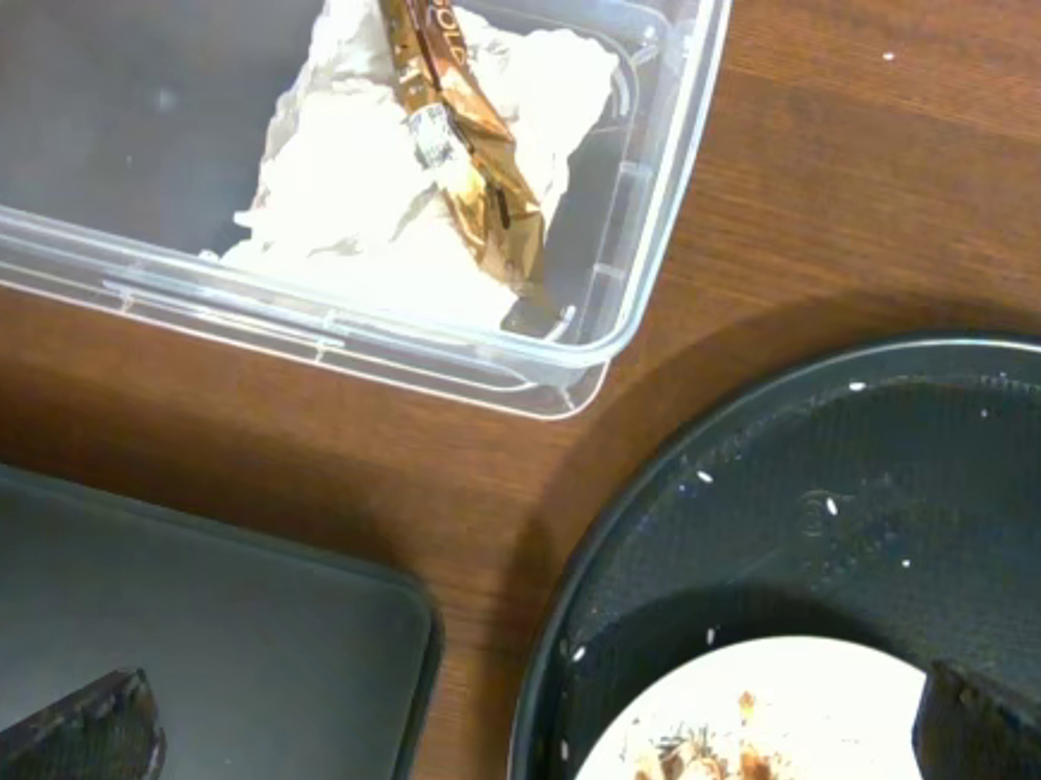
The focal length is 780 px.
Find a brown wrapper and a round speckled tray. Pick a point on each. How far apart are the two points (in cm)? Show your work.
Brown wrapper: at (465, 144), depth ≈ 29.5 cm
Round speckled tray: at (977, 501), depth ≈ 32.0 cm
Difference across the image ≈ 25.1 cm
Depth difference = 32.0 - 29.5 = 2.5 cm
Distance = sqrt(difference across the image^2 + depth difference^2) = sqrt(25.1^2 + 2.5^2) = 25.2 cm
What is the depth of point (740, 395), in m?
0.310
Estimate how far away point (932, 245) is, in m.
0.339
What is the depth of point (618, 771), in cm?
29.5
